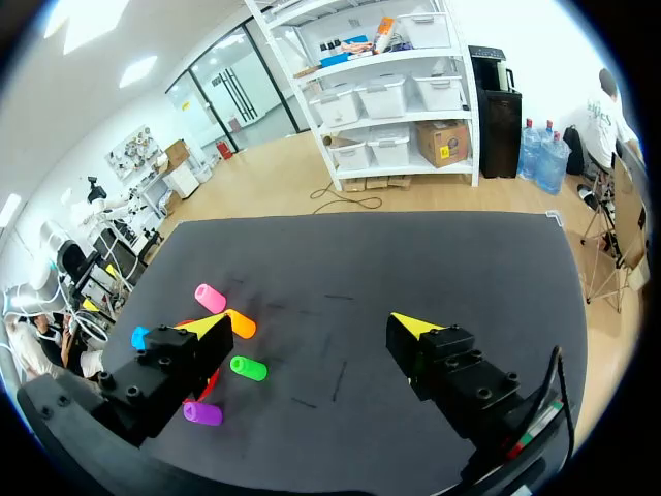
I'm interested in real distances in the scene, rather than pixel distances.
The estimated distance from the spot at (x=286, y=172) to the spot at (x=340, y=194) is ninety centimetres.
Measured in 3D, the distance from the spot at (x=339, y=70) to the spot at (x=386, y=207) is ninety-three centimetres.
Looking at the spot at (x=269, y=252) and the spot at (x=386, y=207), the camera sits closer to the spot at (x=269, y=252).
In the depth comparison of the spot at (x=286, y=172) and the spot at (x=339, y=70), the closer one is the spot at (x=339, y=70).
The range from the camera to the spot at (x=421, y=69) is one hundred seven centimetres.
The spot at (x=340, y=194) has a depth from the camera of one hundred sixty-eight centimetres.
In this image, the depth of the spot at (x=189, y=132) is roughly three hundred thirty-three centimetres.
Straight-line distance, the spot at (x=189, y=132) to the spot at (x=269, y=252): four hundred thirty-two centimetres.
